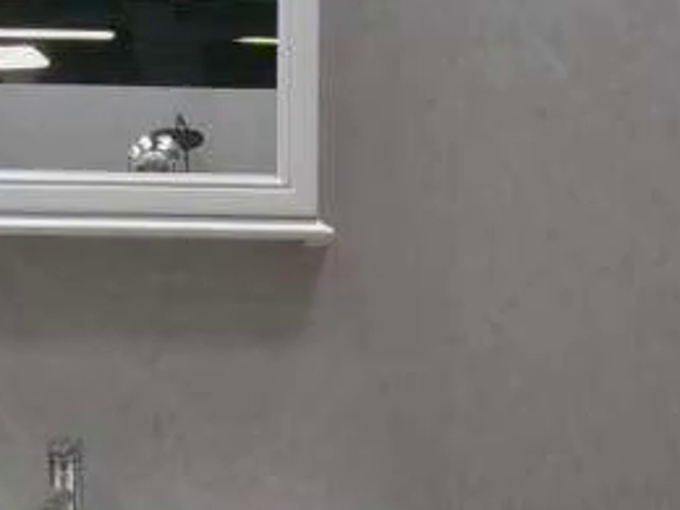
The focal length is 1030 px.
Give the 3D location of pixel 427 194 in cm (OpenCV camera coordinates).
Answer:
(11.5, -7.6, 135.8)

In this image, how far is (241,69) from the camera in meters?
1.266

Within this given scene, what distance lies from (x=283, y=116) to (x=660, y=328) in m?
0.575

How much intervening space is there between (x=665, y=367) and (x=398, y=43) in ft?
1.829

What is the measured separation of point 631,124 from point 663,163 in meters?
0.067

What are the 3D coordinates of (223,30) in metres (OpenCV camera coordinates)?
(-0.139, -0.266, 1.267)

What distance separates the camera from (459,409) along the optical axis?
1.340 meters

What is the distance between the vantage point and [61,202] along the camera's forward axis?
3.973 feet

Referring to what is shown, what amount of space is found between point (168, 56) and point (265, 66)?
11.6 centimetres

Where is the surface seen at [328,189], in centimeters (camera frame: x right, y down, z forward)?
(-1.5, -8.2, 134.7)

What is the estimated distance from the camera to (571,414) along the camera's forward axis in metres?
1.351

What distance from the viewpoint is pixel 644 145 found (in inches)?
54.51

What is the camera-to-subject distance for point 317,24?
1.251 metres

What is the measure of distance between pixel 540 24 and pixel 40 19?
633 mm

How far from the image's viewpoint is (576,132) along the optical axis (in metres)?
1.379

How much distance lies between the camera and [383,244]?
134.8cm

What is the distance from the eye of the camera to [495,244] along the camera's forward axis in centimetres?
136.0

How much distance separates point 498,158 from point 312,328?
1.087 feet
